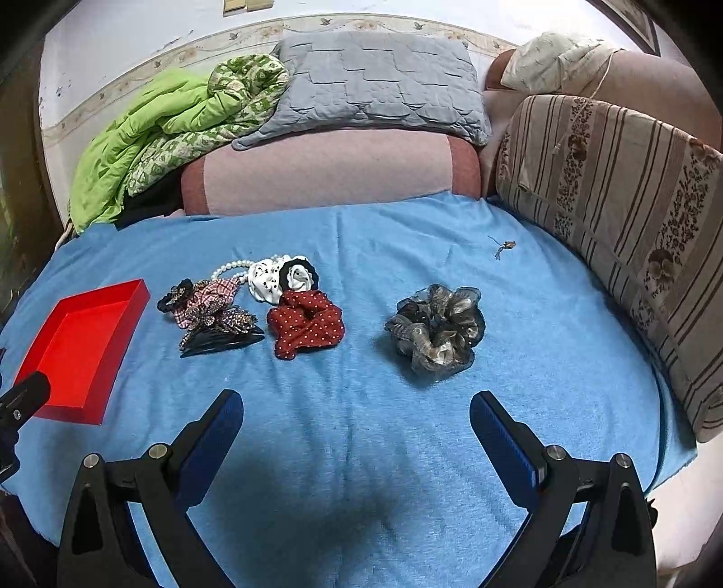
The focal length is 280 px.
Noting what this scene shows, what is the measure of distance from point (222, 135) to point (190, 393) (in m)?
0.619

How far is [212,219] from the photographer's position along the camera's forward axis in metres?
0.599

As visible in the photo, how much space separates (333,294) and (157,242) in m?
0.470

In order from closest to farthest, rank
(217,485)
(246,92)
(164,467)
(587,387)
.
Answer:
(164,467) → (217,485) → (587,387) → (246,92)

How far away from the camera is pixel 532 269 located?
392 mm

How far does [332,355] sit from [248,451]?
0.412 ft

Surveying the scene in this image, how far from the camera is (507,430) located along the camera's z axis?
7.6cm

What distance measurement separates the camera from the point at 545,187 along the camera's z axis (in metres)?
0.441

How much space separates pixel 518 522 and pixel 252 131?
821 millimetres

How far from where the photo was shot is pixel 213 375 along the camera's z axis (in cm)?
25.4

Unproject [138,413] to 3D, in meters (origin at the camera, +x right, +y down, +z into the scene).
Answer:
(-0.226, 0.105, 0.205)

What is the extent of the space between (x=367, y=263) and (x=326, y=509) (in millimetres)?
324

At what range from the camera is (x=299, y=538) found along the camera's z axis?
0.143m

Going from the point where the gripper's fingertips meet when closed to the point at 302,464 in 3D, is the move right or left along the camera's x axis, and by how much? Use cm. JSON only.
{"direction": "left", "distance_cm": 4.4}

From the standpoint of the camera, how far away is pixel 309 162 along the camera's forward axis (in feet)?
1.892

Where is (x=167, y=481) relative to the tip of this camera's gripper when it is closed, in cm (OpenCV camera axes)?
(-5.3, 1.0, -7.7)

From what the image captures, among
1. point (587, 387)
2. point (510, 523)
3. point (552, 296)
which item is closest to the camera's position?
point (510, 523)

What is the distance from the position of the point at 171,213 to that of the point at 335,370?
28.12 inches

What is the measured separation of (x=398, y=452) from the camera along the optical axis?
19.7cm

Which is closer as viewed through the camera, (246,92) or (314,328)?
(314,328)

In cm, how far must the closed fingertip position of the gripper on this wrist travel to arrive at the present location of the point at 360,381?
12.7

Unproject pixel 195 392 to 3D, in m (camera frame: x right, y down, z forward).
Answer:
(-0.161, 0.081, 0.236)

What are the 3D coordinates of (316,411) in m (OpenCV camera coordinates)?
(-0.034, 0.087, 0.227)

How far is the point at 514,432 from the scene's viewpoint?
0.243 ft

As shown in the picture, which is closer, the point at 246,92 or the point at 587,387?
the point at 587,387

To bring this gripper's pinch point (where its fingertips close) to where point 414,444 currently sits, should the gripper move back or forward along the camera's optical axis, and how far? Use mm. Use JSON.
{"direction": "forward", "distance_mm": 73}
